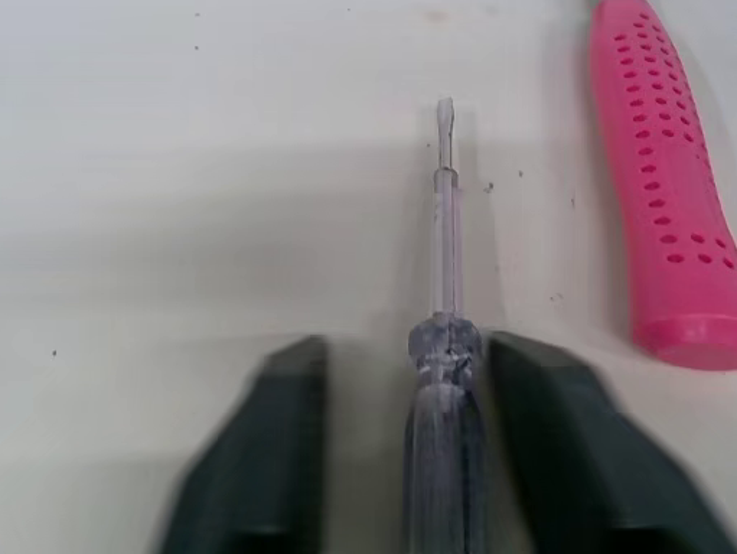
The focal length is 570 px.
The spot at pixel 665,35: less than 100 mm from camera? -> No
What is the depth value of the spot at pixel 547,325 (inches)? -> Somewhere near 4.1 in.
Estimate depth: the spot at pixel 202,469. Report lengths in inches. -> Maybe 2.6 in.
